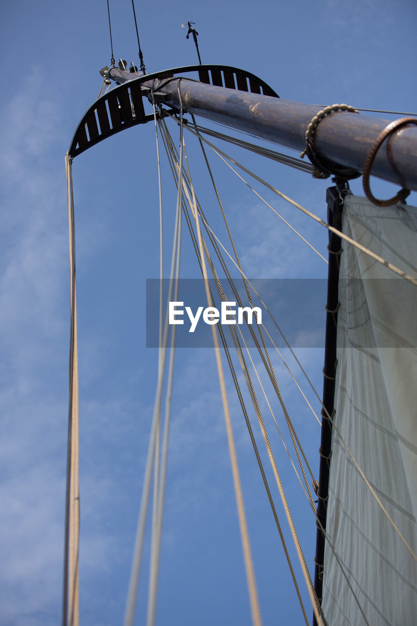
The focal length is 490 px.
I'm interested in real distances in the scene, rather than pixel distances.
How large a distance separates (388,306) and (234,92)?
2.52 m

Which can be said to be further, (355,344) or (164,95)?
(164,95)

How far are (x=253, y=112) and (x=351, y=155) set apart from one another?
4.67 feet

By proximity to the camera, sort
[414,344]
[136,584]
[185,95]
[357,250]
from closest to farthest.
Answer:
[136,584] → [414,344] → [357,250] → [185,95]

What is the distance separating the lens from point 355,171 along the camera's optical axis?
12.0ft

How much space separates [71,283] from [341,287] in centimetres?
258

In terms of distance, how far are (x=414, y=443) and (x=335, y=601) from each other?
3.26 m

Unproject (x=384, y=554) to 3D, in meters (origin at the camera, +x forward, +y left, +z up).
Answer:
(4.24, -1.53, -2.10)

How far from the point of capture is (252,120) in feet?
13.6

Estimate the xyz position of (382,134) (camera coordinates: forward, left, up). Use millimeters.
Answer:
(2668, -951, 979)

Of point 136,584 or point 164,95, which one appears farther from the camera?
point 164,95

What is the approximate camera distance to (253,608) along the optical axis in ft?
7.16

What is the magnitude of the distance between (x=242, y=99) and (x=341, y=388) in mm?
2911

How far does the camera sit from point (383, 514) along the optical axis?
14.2 feet

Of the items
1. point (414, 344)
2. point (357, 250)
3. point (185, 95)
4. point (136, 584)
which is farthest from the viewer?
point (185, 95)

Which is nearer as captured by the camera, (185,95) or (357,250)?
(357,250)

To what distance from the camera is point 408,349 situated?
11.2 ft

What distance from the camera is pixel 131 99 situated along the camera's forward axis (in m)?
7.32

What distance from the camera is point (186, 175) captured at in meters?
6.11

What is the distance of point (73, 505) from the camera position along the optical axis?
3.04 meters

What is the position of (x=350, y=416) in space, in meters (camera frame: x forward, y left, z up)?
(4.73, -1.38, -1.00)

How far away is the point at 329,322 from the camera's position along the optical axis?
471 cm

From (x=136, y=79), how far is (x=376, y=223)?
4606mm
